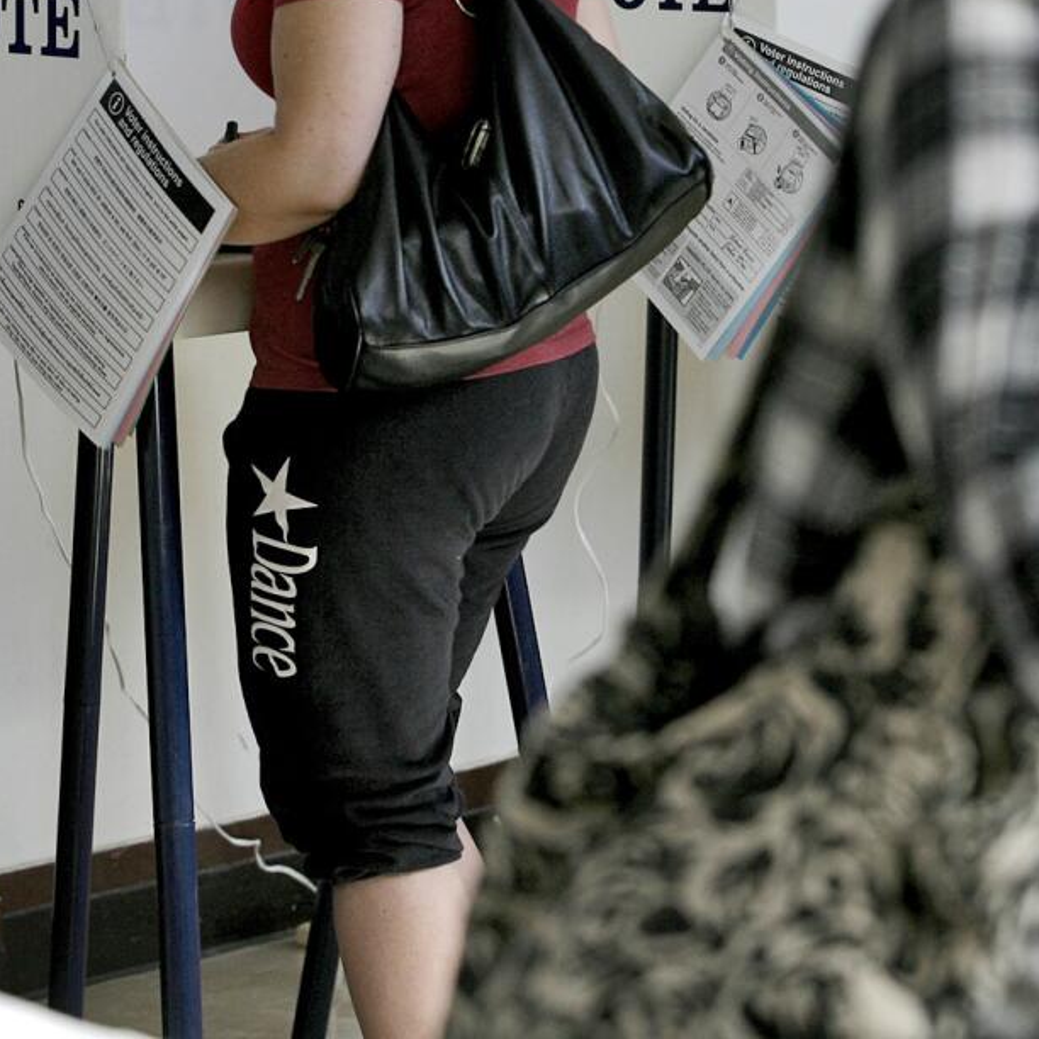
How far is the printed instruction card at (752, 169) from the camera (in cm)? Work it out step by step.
Edge pixels: (797, 53), (681, 340)
Real size ≈ 34.2 cm
Apparent size = √((797 − 681)² + (340 − 53)²) = 310 px
Focal length ≈ 6050 px
Distance = focal length × real size ÷ apparent size = 6050 × 34.2 ÷ 310 = 667.5 cm
